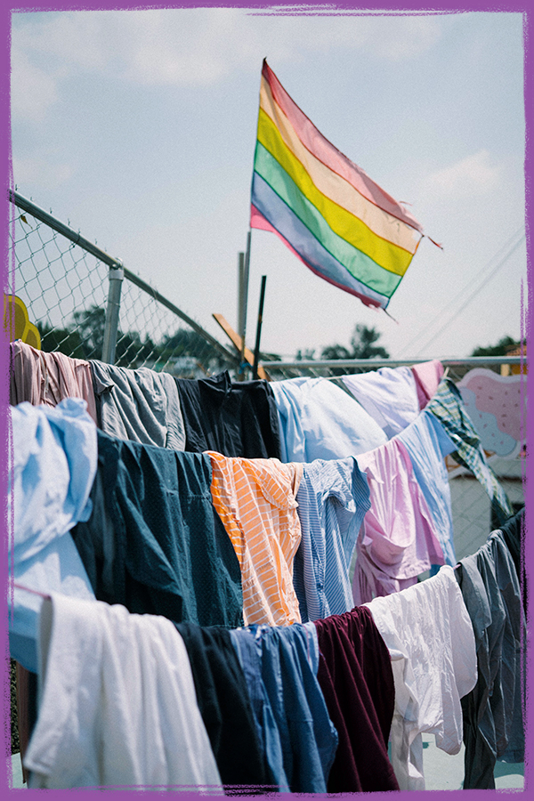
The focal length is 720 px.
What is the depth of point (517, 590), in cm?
240.3
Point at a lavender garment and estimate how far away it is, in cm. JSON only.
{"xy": [393, 527], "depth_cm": 247.6}
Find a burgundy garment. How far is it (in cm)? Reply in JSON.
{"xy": [358, 700], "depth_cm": 166.3}
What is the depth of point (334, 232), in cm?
302.6
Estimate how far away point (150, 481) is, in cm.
171.1
